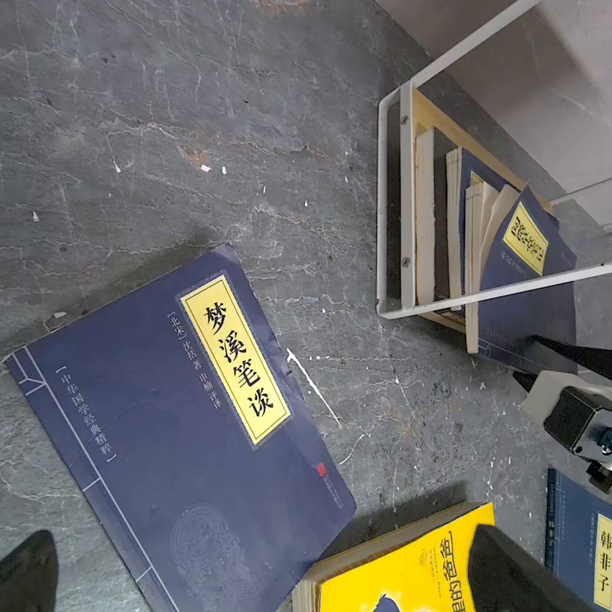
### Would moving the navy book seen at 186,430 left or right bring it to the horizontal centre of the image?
Right

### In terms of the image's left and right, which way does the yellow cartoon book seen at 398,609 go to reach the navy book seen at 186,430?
Left

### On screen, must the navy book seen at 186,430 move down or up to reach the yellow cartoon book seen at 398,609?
Down

